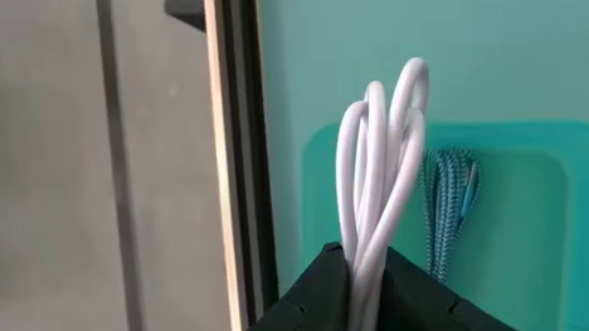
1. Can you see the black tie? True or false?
false
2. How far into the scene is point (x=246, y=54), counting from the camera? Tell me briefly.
Roughly 0.277 m.
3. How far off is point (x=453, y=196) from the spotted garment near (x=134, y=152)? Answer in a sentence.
I can't answer that: there isn't a spotted garment in the photo.
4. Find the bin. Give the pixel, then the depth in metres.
(x=546, y=238), 0.192 m
